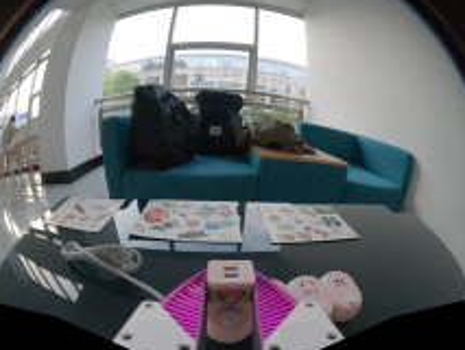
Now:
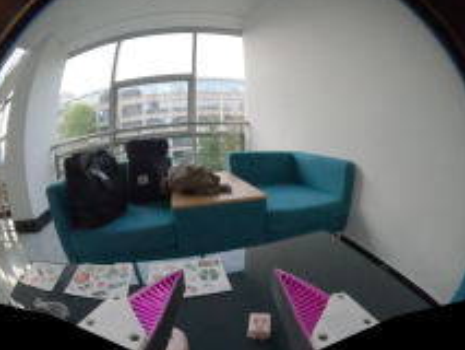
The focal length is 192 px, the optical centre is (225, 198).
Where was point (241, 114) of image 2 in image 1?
[301, 92]
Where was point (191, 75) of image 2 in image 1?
[253, 46]
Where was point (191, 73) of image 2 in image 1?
[253, 44]
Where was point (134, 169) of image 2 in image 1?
[205, 119]
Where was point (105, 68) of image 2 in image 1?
[161, 30]
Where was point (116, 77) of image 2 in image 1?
[173, 39]
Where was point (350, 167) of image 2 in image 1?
[410, 159]
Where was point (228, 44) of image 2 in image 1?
[290, 24]
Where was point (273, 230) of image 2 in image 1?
[348, 202]
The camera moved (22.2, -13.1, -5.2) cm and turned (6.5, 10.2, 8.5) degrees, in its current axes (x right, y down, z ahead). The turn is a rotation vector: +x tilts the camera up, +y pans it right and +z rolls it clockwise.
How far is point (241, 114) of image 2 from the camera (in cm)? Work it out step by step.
In image 1: (301, 92)
Lens distortion: too large to triangulate
Estimated depth ≈ 288.8 cm
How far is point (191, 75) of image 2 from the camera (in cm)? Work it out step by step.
In image 1: (253, 46)
Lens distortion: too large to triangulate
Estimated depth ≈ 255.8 cm
